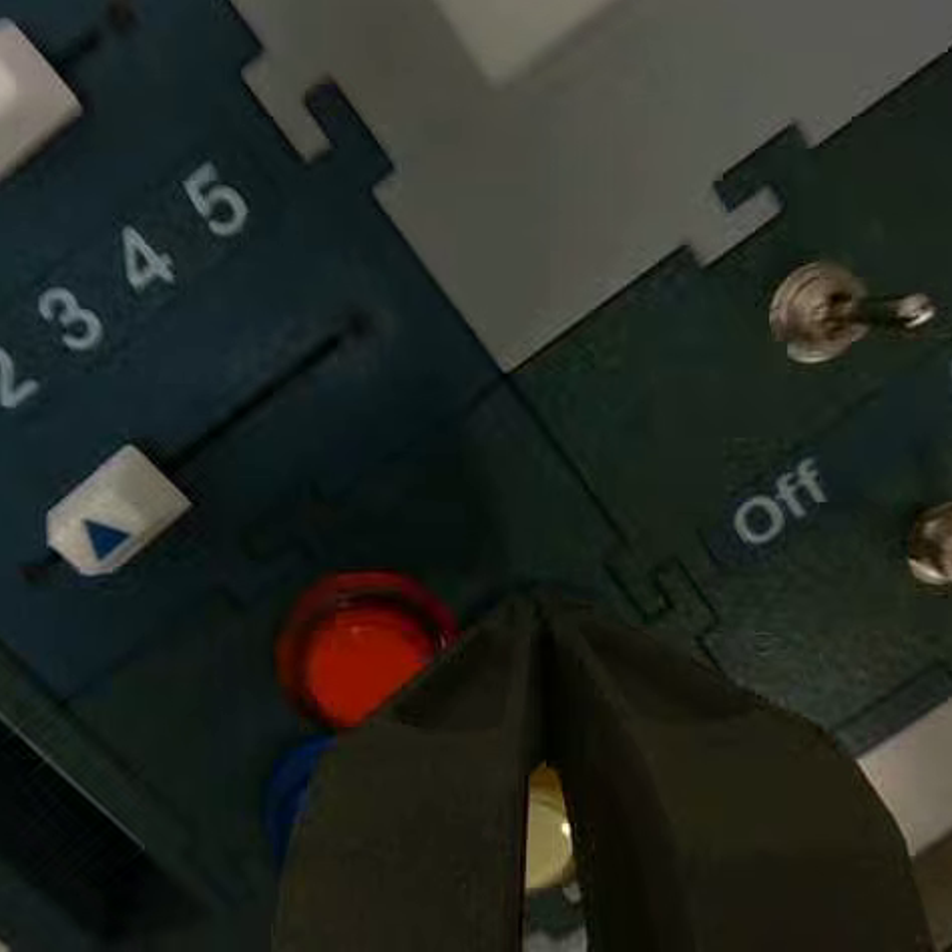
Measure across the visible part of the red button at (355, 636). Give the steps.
Real size ≈ 3.1 cm
Edge pixels: (292, 695), (418, 580)
Apparent size = √((418 - 292)² + (695 - 580)²) = 171 px
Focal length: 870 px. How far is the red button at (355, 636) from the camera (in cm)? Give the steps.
Distance from the camera = focal length × real size / apparent size = 870 × 3.1 / 171 = 15.8 cm
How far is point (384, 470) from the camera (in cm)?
15.2
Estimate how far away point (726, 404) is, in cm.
15.5
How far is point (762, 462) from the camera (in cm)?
15.9
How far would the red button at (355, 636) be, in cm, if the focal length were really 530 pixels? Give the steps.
Distance from the camera = focal length × real size / apparent size = 530 × 3.1 / 171 = 9.6 cm
